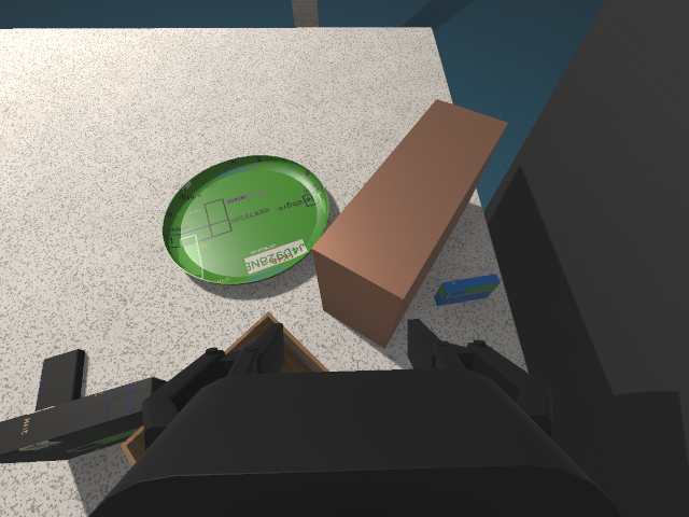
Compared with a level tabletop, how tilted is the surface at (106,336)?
0°
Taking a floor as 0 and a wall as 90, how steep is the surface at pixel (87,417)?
0°
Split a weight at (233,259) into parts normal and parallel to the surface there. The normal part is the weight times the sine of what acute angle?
90°
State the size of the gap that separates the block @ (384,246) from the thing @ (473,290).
1.6 cm
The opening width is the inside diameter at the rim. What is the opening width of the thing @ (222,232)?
18.1 cm
